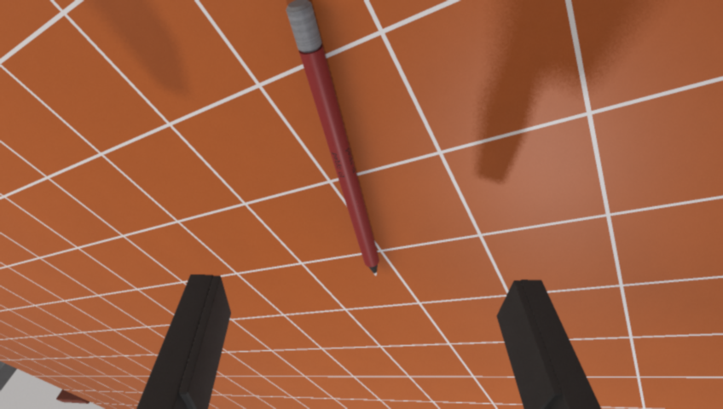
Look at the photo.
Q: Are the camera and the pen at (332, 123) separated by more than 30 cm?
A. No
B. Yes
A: A
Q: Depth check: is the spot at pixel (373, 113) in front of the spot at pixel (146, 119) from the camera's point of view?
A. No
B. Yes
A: B
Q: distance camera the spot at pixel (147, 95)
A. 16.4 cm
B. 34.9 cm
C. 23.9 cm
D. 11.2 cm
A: A
